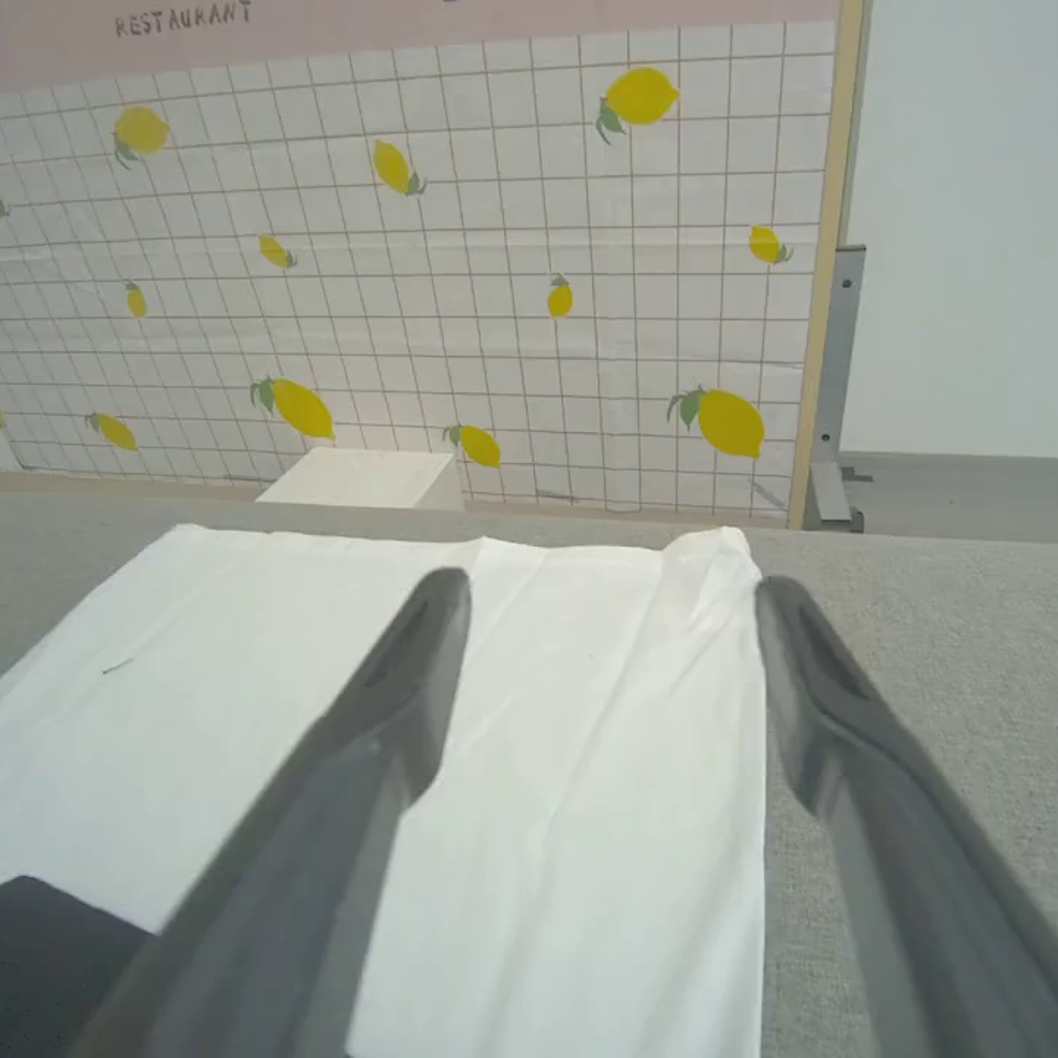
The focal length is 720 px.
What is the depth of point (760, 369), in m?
0.793
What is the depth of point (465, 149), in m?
0.735
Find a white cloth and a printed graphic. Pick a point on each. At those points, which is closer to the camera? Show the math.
White cloth: pixel (567, 920), depth ≈ 22.2 cm
Printed graphic: pixel (281, 394), depth ≈ 95.6 cm
Compare the depths: 22.2 < 95.6
Closer to the camera: white cloth
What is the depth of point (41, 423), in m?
1.078
